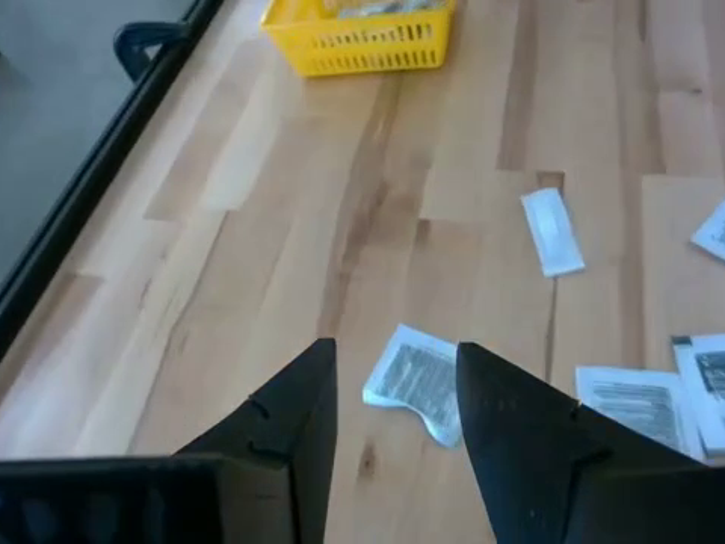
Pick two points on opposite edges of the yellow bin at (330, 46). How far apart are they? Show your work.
Real span: about 13.7 cm
Edge pixels: (272, 38), (447, 38)
Span in pixels = 447 - 272 = 175 px
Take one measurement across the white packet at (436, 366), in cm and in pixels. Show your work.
Real span: about 4.1 cm
Edge pixels: (413, 410), (449, 343)
Span in pixels = sqrt((449 - 413)^2 + (410 - 343)^2) = 76 px
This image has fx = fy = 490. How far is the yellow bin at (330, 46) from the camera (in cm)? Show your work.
Depth = focal length * real span / span in pixels = 490 * 13.7 / 175 = 38.4 cm
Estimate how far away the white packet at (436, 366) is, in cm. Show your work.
Depth = focal length * real span / span in pixels = 490 * 4.1 / 76 = 26.4 cm
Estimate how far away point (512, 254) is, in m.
0.290
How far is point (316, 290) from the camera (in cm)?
31.0
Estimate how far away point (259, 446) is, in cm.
6.2
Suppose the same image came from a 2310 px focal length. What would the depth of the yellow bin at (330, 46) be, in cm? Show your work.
Depth = focal length * real span / span in pixels = 2310 * 13.7 / 175 = 180.8 cm
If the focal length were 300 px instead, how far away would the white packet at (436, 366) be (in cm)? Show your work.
Depth = focal length * real span / span in pixels = 300 * 4.1 / 76 = 16.2 cm
